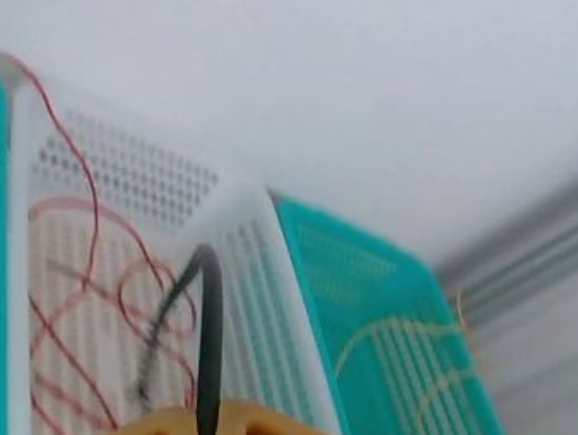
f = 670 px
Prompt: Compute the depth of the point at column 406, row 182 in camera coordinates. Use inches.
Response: ~34.0 inches

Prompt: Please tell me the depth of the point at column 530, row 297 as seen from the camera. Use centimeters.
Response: ~95.7 centimeters

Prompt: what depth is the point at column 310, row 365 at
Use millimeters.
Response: ~536 millimeters

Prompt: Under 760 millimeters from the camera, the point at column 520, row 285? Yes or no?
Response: no

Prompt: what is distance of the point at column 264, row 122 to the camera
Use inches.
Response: ~28.2 inches

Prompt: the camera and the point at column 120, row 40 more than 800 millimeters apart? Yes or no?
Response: no

